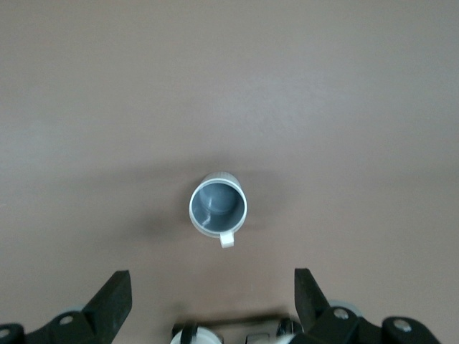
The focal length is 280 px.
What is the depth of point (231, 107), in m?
0.461
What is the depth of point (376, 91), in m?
0.456
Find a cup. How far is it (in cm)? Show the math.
Location: (217, 202)
Edges: (203, 233), (238, 183)
Size in the image = sqrt((238 - 203)^2 + (233 - 183)^2) = 61 px
Physical size: about 9.5 cm
Depth = focal length * physical size / size in the image = 280 * 9.5 / 61 = 43.6 cm
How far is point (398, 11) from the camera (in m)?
0.438
